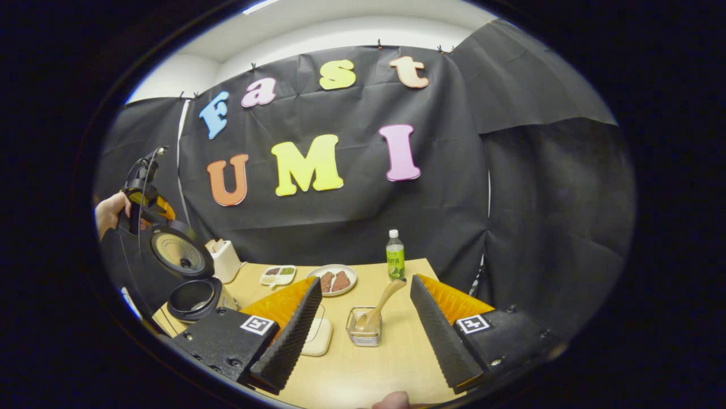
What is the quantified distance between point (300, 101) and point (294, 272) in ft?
3.21

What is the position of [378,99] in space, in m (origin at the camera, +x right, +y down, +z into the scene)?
(0.077, -0.639, 0.784)

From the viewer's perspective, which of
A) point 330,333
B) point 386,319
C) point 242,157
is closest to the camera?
point 330,333

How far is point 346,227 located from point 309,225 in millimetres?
194

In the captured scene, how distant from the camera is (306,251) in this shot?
0.92 m

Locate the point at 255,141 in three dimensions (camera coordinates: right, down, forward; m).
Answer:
(-0.597, -0.416, 0.808)

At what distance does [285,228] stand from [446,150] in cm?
95.1

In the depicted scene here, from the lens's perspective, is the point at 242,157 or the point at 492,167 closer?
the point at 492,167

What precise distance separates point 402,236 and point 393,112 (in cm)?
72.5

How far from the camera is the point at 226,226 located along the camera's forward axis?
86.1cm

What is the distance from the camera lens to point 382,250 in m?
0.92

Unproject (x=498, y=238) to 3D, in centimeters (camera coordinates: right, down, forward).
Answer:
(68.7, 17.6, 72.8)

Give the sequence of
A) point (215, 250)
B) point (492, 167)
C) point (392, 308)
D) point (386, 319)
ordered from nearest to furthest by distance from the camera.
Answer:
point (386, 319)
point (392, 308)
point (215, 250)
point (492, 167)

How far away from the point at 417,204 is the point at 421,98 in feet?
2.14

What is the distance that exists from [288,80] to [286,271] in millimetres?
1174

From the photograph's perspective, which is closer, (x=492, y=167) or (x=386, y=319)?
(x=386, y=319)

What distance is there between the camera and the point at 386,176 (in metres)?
0.85

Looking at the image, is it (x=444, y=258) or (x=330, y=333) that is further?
(x=444, y=258)

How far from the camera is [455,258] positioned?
2.845ft

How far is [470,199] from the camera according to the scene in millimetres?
816

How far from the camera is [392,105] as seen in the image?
31.18 inches

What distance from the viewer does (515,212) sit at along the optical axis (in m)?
0.61

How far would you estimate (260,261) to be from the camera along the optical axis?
3.014 ft
